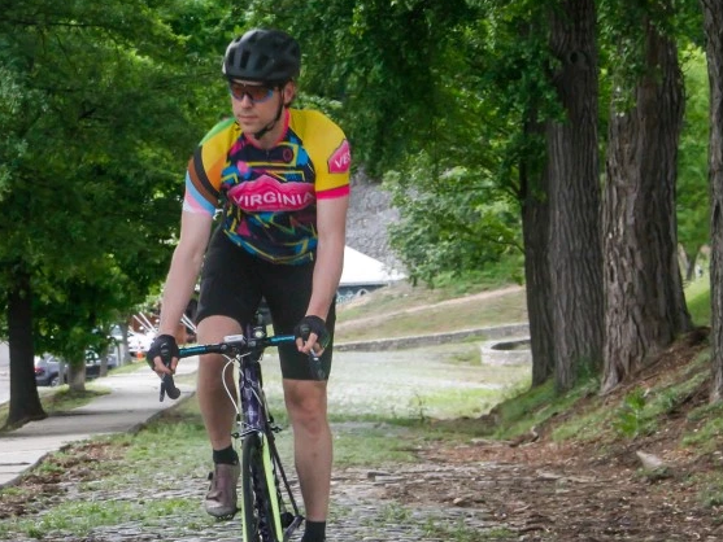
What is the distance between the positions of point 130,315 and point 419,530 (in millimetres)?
27536

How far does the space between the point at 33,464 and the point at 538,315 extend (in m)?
10.7

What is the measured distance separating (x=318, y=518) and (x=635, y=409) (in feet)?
30.6

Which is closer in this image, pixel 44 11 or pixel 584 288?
pixel 584 288

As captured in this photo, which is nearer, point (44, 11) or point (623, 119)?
point (623, 119)

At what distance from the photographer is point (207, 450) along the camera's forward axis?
17.6m

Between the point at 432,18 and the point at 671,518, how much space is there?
32.7 feet

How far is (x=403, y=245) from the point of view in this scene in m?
47.4

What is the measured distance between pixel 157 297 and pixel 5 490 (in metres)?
26.3

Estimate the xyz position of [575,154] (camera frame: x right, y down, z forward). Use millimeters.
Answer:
(2507, -1361, 20626)

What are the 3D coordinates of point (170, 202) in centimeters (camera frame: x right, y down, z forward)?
(-288, -103, 2626)

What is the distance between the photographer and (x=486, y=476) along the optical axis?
1372cm

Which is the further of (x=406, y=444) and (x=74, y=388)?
(x=74, y=388)

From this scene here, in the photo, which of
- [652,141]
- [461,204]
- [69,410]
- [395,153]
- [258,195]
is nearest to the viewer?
[258,195]

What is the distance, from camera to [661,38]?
17.8m

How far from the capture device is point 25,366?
30.3 metres

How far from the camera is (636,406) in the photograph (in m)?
15.9

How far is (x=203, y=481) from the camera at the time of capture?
13.6 metres

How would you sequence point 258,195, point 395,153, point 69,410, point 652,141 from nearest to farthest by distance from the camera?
point 258,195, point 652,141, point 395,153, point 69,410

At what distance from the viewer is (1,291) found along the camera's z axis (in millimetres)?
28992

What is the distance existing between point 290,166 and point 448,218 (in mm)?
31725

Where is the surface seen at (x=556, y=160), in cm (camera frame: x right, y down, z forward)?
(230, -131, 2077)

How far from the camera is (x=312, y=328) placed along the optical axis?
245 inches
